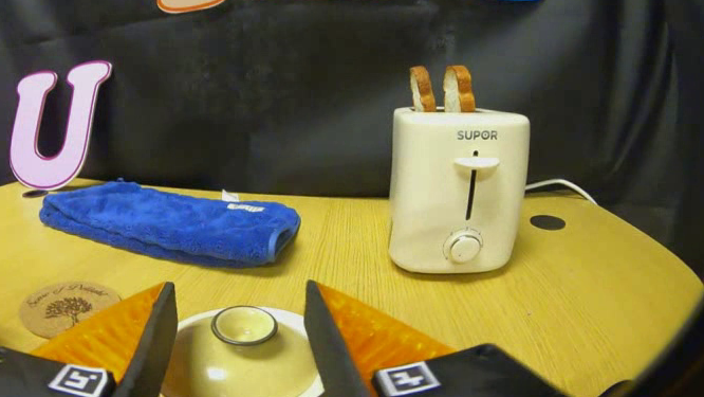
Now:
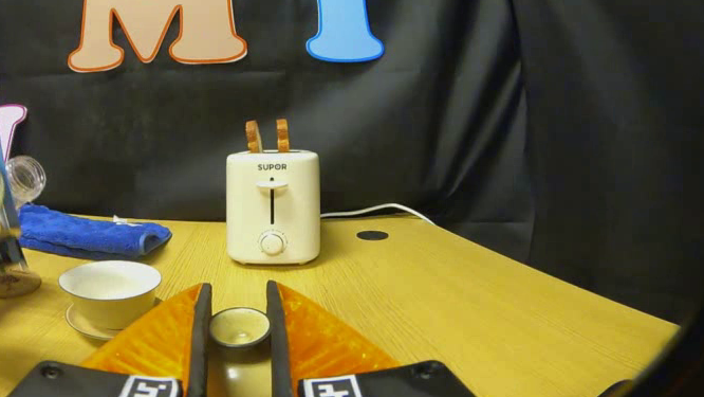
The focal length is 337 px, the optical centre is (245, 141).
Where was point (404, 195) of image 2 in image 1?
[574, 169]
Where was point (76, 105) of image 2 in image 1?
[172, 54]
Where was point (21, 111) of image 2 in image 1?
[105, 68]
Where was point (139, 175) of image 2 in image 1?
[254, 138]
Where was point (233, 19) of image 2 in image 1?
out of view
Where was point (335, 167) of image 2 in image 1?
hidden
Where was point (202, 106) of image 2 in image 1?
[337, 50]
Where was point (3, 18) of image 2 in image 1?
out of view
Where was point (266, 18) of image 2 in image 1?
out of view
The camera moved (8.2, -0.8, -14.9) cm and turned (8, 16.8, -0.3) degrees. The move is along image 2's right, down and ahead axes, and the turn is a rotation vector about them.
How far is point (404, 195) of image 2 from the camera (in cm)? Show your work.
Match in image 1: (574, 169)
Lens distortion: too large to triangulate
Estimated depth ≈ 64.6 cm
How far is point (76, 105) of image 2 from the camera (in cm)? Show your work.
Match in image 1: (172, 54)
Lens distortion: too large to triangulate
Estimated depth ≈ 70.3 cm
